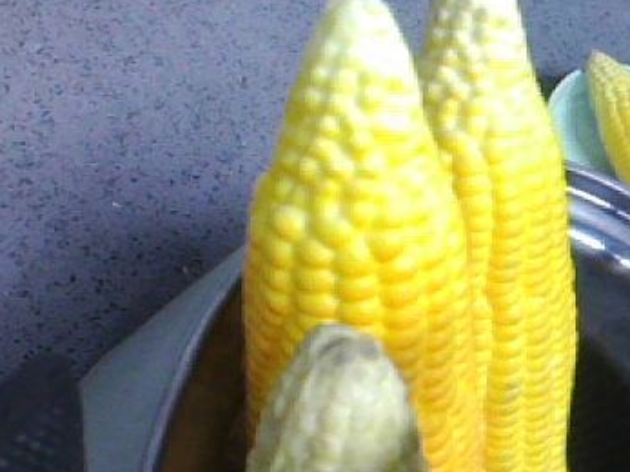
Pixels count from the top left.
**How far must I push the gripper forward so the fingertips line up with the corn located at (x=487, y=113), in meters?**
0.065 meters

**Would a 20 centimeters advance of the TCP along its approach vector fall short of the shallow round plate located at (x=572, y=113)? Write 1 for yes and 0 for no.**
1

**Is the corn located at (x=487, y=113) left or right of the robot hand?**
Right

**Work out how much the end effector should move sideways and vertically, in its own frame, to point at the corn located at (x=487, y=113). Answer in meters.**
Right 0.033 meters, then up 0.020 meters

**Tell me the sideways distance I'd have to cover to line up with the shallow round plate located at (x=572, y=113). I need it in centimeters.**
Right 14.2 centimeters

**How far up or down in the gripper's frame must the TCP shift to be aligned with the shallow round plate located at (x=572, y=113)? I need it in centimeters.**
Down 7.4 centimeters

